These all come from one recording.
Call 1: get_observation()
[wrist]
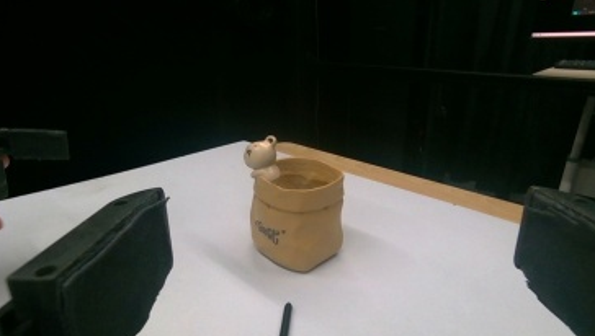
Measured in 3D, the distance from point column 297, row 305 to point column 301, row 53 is 4.2 ft.
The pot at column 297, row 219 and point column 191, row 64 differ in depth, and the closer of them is the pot at column 297, row 219.
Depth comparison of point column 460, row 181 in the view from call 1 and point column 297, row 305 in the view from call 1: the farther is point column 460, row 181 in the view from call 1.
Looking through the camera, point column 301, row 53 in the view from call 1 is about 4.7 ft away.
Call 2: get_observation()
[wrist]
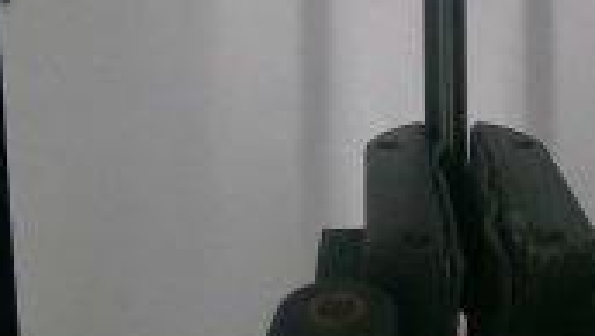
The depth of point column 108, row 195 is 0.6 ft.
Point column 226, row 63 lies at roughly 0.6 ft from the camera.
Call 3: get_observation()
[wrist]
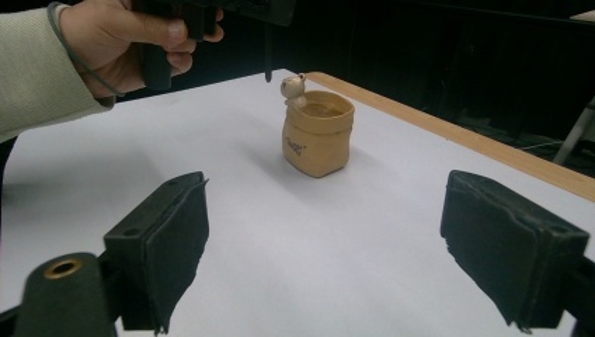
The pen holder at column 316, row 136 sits 1.1 ft from the camera.
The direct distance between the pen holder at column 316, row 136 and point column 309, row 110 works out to 0.2 ft.
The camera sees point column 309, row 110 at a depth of 1.2 ft.
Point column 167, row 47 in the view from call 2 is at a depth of 0.6 ft.
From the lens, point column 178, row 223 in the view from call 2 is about 0.6 ft away.
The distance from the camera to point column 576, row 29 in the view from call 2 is 0.5 ft.
